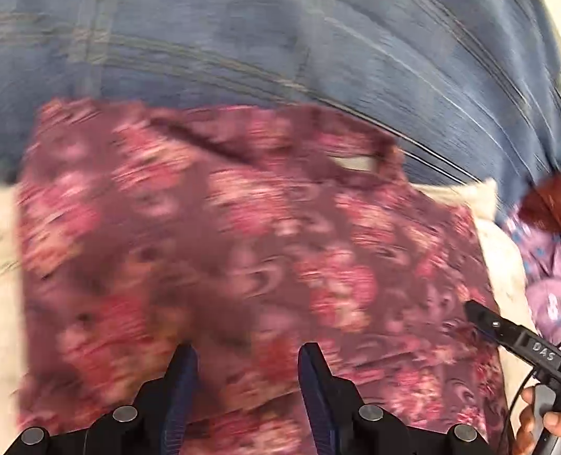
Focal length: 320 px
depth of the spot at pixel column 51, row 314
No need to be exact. The depth is 113 millimeters.
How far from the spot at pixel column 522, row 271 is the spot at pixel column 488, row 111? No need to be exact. It comes to 239 millimeters.
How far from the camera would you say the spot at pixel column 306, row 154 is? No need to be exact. Approximately 224 millimeters.
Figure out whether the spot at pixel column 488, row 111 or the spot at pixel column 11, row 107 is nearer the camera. That would be the spot at pixel column 11, row 107.
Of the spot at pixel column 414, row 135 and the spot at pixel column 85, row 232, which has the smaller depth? Looks like the spot at pixel column 85, row 232.
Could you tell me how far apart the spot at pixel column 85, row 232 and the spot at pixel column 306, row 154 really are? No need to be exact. Looks like 152 millimeters.
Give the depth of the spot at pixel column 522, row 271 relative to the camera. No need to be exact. 379 millimeters, roughly.
